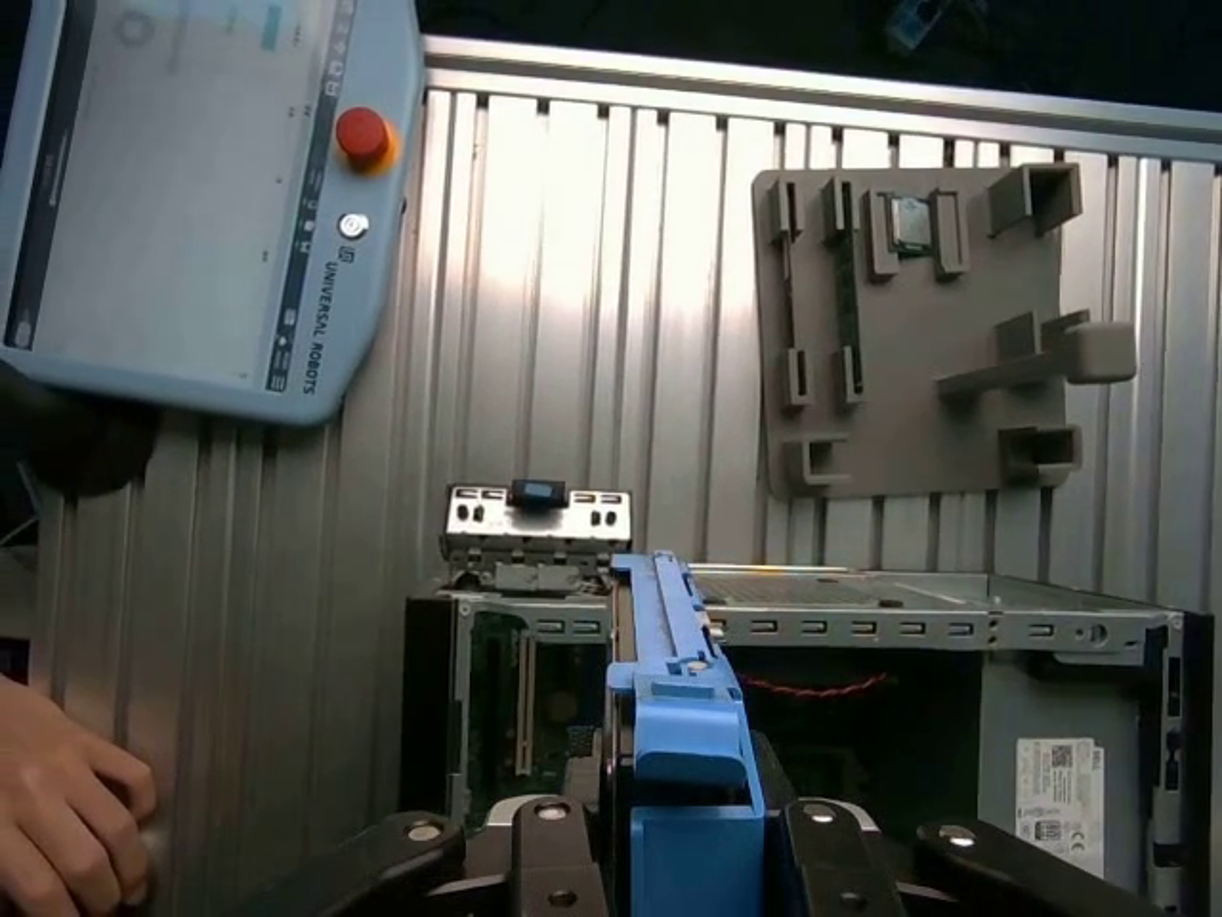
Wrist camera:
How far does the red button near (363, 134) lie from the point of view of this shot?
43.4cm
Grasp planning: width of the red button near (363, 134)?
2.9cm
